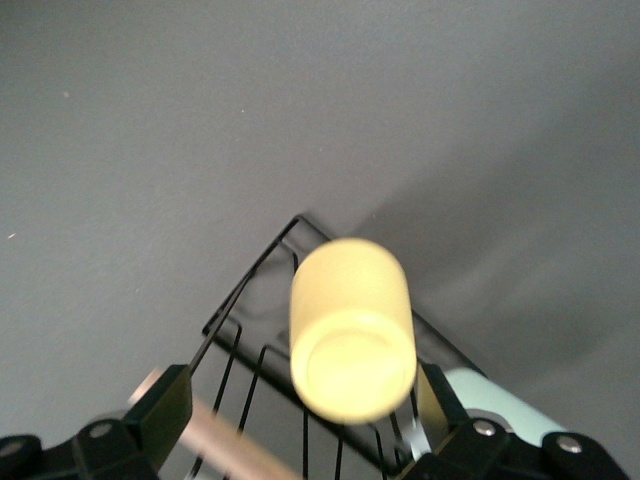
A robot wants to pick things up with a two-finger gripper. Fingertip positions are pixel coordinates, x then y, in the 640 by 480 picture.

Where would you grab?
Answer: [[271, 333], [429, 313]]

